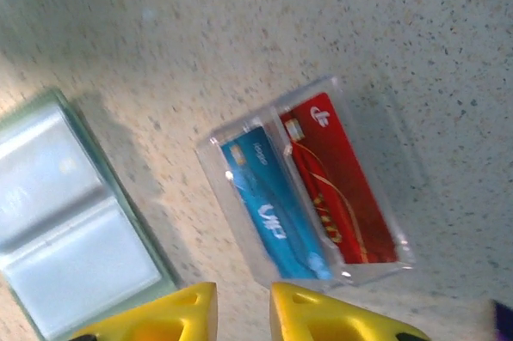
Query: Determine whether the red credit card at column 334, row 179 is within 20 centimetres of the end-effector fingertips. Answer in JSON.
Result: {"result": true}
